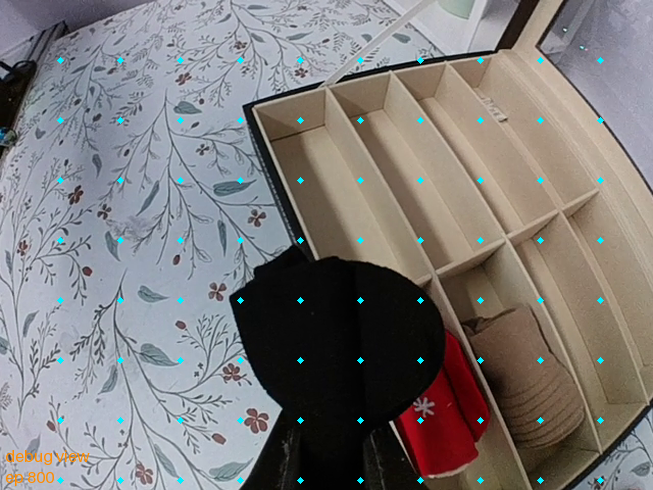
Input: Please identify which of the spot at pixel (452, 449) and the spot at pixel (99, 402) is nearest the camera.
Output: the spot at pixel (452, 449)
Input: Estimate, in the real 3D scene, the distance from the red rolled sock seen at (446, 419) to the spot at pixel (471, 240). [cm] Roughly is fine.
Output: roughly 13 centimetres
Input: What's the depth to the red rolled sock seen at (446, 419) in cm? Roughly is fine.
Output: roughly 16 centimetres
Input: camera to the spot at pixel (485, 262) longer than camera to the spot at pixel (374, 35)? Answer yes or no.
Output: no
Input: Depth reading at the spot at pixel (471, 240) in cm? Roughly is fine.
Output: roughly 24 centimetres
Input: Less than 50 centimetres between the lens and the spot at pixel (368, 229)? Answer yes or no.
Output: yes
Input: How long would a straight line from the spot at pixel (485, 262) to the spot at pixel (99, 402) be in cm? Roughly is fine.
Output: roughly 30 centimetres
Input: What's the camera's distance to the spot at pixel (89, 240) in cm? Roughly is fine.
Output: roughly 25 centimetres
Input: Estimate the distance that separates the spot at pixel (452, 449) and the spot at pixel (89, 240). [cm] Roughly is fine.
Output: roughly 31 centimetres
